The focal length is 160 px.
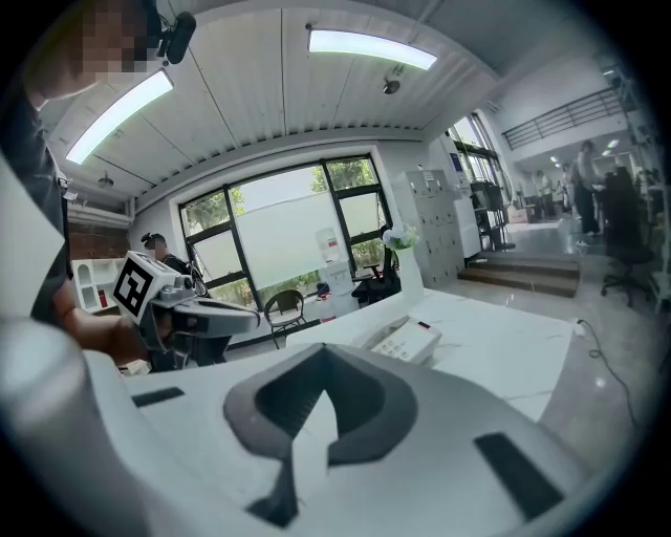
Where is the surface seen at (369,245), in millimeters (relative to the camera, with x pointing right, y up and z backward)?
(707, 391, -2795)

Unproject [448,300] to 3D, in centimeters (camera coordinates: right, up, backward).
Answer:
(46.1, -12.9, -53.1)

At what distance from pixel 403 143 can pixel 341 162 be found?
50.78 inches

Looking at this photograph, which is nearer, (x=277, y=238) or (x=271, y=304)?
(x=271, y=304)

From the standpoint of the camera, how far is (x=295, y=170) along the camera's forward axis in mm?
2407

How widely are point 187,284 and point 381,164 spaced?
3059 mm

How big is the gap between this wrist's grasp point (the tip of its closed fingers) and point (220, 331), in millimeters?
128

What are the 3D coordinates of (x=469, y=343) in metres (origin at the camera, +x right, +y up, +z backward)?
(0.348, -0.190, -0.300)

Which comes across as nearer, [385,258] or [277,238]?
[385,258]

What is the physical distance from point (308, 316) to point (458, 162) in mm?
4584

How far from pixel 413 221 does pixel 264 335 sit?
2.845 m

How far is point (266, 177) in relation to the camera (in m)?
2.339

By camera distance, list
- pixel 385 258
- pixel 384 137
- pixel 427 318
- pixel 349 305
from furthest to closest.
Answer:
pixel 384 137, pixel 349 305, pixel 385 258, pixel 427 318

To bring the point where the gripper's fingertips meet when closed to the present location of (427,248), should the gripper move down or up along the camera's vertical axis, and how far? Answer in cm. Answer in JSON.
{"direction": "up", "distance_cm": 33.8}

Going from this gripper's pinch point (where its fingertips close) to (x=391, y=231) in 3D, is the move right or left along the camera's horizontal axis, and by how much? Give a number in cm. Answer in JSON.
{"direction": "right", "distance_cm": 23.7}

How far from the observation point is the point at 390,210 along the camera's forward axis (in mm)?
2634

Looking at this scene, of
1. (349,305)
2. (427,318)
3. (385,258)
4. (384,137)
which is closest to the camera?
(427,318)

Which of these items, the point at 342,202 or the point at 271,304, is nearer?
the point at 271,304

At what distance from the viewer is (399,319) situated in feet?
1.327

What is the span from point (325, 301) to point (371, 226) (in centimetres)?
167.8

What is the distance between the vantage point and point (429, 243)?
2094 millimetres

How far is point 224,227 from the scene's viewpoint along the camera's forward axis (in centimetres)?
224.7

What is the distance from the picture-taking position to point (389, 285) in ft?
5.510

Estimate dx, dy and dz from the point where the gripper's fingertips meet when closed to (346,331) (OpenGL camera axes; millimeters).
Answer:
(68, -189, -464)

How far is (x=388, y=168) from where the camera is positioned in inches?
93.53

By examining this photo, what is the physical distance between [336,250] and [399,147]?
238.5 centimetres

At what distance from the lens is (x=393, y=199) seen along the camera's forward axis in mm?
2446
